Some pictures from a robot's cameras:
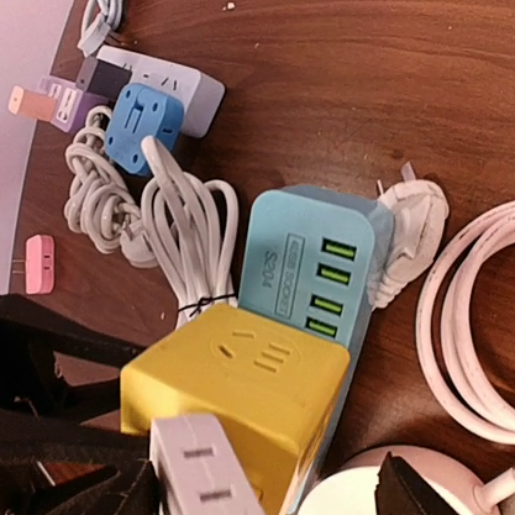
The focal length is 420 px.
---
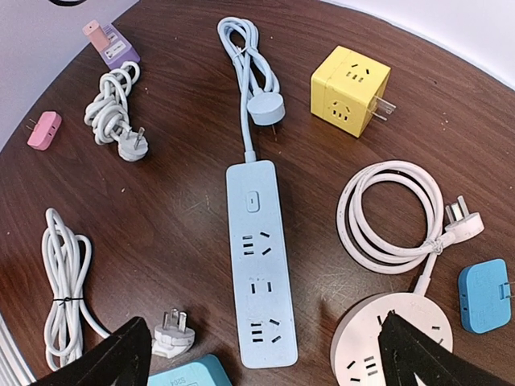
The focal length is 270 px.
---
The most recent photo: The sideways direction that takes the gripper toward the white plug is left.
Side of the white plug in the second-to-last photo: right.
